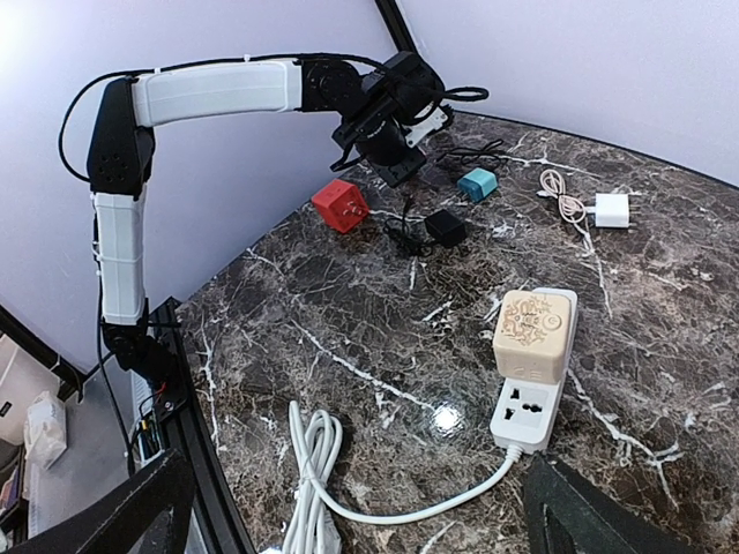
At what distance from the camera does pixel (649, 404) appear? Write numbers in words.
eleven inches

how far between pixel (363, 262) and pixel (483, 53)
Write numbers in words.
eighteen inches

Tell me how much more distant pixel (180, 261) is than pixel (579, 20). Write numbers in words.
twelve inches

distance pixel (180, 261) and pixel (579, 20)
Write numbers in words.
thirty-two inches

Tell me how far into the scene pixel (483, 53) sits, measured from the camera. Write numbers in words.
twenty-five inches

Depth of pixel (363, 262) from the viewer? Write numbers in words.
twenty-two inches

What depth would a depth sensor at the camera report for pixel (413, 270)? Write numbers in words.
twenty inches

